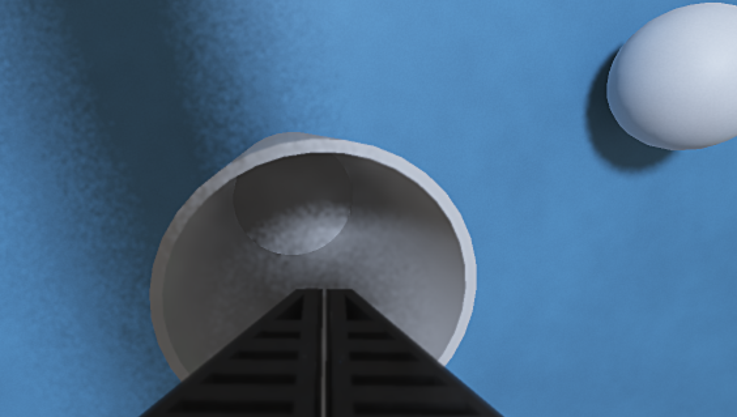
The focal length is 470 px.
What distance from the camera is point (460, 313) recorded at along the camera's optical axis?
13.2 centimetres

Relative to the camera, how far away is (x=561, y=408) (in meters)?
0.287

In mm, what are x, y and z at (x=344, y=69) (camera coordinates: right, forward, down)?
(-11, 202, -58)

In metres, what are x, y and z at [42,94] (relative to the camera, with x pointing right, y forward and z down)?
(-0.130, 0.178, -0.045)

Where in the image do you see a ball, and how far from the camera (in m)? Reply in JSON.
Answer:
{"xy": [697, 76], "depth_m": 0.182}

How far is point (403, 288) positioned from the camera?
161 mm

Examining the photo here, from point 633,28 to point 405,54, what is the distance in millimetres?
104

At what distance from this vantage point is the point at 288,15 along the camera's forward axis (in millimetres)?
190

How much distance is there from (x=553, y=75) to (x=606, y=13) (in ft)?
0.109

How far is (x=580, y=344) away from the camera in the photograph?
0.903 feet

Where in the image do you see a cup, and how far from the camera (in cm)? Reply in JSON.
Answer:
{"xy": [311, 247], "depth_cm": 21.8}

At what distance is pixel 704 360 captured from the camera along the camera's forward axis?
11.76 inches

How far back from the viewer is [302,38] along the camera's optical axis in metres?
0.194

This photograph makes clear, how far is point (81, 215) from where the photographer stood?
0.194 m
